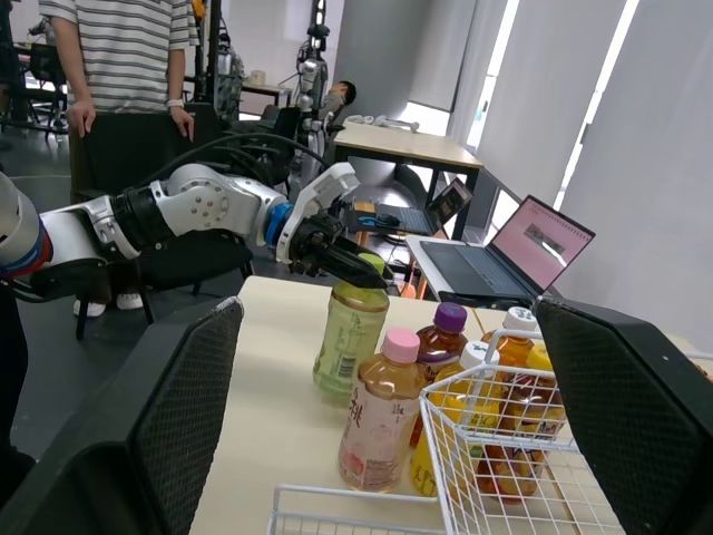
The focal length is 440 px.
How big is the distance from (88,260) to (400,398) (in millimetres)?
304

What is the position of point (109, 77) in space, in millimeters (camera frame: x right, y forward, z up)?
(-792, 1370, 621)

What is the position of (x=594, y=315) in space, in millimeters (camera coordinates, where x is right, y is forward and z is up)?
(44, 81, -8)

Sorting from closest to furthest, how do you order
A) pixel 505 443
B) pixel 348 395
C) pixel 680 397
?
pixel 680 397 < pixel 505 443 < pixel 348 395

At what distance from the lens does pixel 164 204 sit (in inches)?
15.81

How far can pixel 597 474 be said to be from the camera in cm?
8.0

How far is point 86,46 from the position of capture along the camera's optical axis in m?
1.30

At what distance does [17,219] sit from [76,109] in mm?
1219

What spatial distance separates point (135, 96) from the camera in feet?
4.72

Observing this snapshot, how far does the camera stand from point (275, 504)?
0.31m

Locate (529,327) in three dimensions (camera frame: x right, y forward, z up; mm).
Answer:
(171, 433, -55)

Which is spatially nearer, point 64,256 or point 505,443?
point 505,443

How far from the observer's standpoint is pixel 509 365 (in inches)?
16.48

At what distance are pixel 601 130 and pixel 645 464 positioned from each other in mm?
1439

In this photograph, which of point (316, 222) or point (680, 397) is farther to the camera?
point (316, 222)

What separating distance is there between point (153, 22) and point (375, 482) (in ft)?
5.15

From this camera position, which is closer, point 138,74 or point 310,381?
point 310,381

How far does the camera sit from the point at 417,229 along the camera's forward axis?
173.6 centimetres

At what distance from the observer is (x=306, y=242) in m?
0.42

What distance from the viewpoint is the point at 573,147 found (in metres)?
1.41

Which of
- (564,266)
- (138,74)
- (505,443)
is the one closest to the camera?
(505,443)

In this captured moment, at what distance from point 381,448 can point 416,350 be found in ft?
0.30

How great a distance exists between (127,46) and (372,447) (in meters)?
1.50
